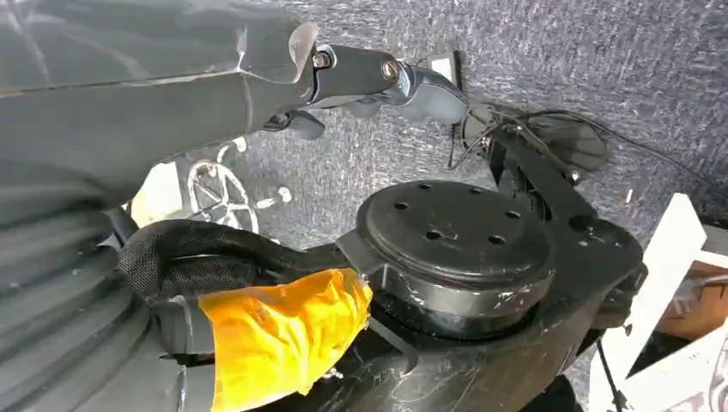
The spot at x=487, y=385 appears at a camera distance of 0.204 meters.
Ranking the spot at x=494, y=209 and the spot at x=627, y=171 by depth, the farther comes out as the spot at x=627, y=171.
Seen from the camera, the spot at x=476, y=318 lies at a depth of 0.182 meters.
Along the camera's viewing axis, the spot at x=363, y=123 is 0.845 meters out.
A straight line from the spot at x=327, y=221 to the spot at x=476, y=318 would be 0.873 meters long.
